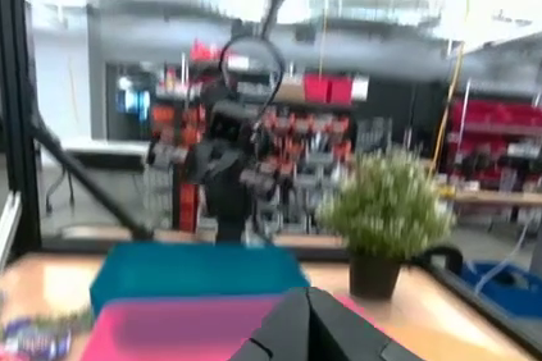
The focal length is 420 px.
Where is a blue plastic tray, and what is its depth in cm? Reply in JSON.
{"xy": [149, 269], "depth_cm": 60.4}
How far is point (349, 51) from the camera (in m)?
3.958
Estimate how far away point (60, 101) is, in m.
3.974
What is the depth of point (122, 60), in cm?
392.2
